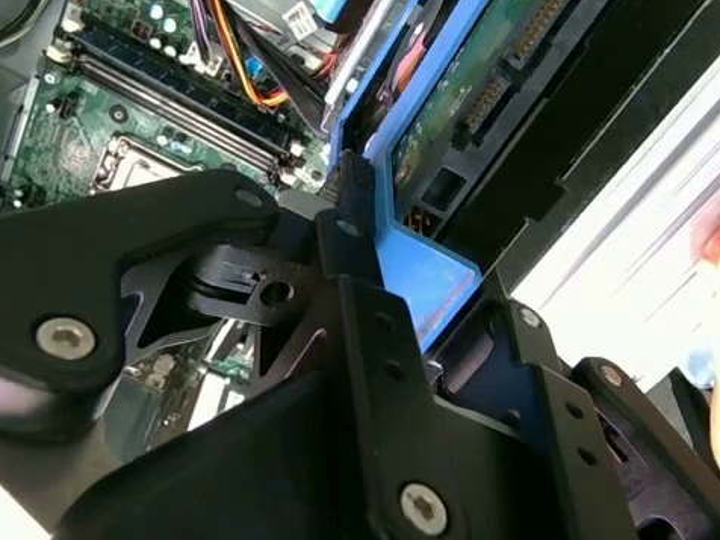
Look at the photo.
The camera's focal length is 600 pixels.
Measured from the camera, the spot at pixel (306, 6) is 11.9 inches away.
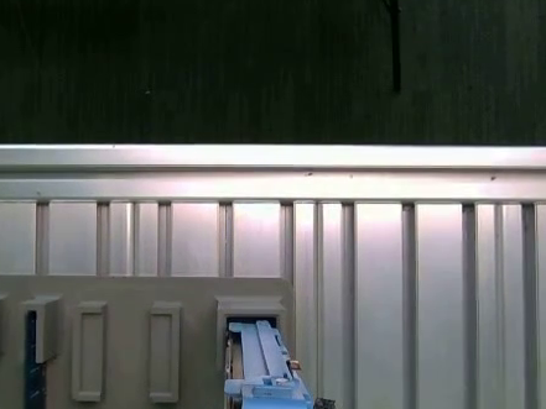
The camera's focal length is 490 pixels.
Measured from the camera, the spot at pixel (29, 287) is 11.6 inches away.
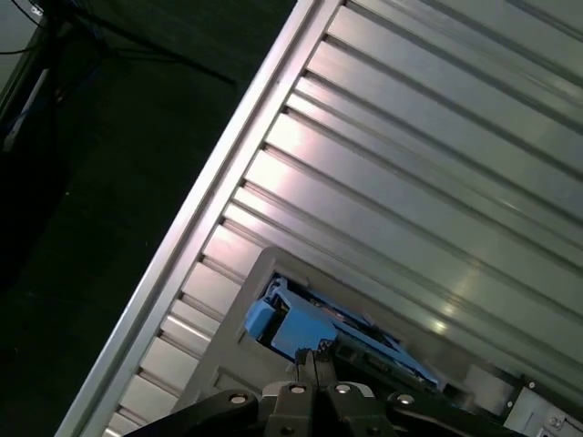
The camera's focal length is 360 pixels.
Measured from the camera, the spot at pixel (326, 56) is 13.4 inches away.
